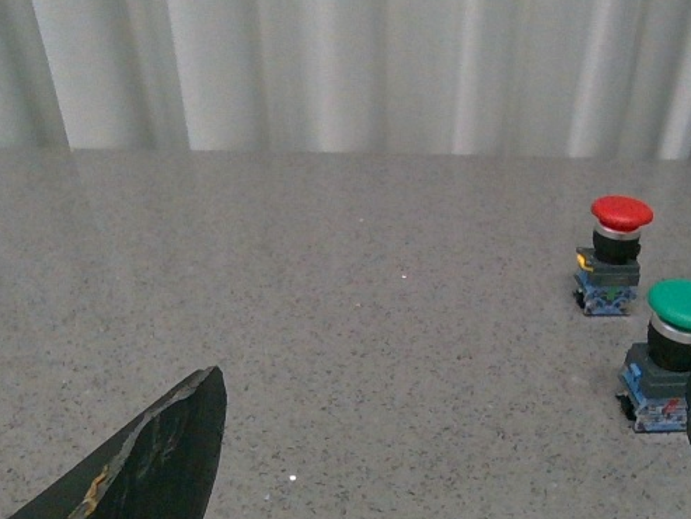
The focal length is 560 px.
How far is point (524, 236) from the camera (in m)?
0.489
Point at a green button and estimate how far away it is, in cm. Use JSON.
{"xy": [686, 303], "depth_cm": 26.3}
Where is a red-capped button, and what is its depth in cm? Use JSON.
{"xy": [621, 212], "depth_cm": 35.2}
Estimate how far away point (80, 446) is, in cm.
28.0
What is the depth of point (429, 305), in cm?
39.4
